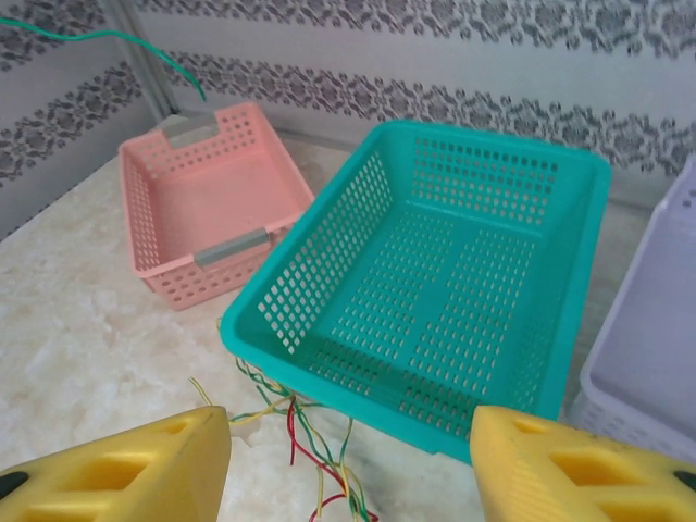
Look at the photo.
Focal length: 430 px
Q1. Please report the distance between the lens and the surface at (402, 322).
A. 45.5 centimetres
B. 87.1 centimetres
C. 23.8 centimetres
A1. A

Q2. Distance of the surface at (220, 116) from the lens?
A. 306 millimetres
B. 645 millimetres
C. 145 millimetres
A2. B

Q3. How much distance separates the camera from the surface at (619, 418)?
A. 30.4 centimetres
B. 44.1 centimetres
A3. A

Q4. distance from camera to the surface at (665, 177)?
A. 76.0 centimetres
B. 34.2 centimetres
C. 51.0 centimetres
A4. C

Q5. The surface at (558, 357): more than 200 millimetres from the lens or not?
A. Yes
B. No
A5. A

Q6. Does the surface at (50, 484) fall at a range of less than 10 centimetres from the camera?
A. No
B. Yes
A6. B

